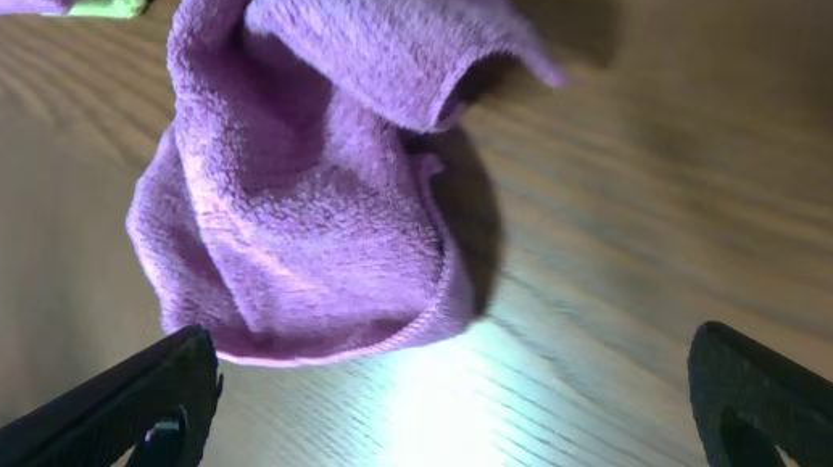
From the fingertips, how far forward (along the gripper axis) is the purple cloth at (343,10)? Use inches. 4.0
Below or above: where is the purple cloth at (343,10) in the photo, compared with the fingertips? above
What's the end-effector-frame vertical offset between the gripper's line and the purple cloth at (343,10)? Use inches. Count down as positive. -2.0
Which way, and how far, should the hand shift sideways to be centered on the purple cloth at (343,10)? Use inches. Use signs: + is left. 1.3
